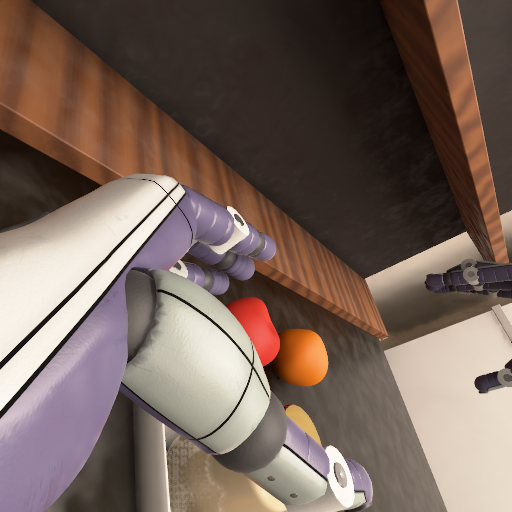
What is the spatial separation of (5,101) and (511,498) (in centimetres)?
135.4

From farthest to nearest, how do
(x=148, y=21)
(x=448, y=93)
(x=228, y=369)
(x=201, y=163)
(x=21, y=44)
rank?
(x=201, y=163)
(x=148, y=21)
(x=448, y=93)
(x=21, y=44)
(x=228, y=369)

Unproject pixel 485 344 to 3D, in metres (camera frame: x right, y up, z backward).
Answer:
(0.691, -0.266, -1.163)

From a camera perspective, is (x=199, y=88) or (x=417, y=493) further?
(x=417, y=493)

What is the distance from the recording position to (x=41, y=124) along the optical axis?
0.333m

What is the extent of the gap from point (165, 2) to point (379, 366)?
1.048 meters

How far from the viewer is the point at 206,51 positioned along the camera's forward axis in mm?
488

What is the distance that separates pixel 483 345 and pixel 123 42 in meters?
1.218

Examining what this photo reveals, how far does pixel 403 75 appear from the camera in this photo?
581 mm

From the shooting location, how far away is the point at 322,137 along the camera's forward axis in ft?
2.135

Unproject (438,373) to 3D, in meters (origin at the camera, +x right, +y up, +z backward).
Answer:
(0.570, -0.367, -1.207)

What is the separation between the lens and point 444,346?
4.014ft

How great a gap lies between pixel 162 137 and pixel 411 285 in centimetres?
131.1

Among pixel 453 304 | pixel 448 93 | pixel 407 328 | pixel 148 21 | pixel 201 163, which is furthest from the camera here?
pixel 407 328

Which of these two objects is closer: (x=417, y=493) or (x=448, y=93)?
(x=448, y=93)

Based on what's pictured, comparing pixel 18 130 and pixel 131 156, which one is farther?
pixel 131 156

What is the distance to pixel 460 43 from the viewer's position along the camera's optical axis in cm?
34.8

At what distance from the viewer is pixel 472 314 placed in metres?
2.073

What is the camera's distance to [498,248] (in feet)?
2.426

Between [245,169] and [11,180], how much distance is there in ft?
1.251

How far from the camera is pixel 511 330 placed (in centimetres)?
113.4

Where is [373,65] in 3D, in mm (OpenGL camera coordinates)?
(169, 274, -556)

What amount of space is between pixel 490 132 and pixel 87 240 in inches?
33.05
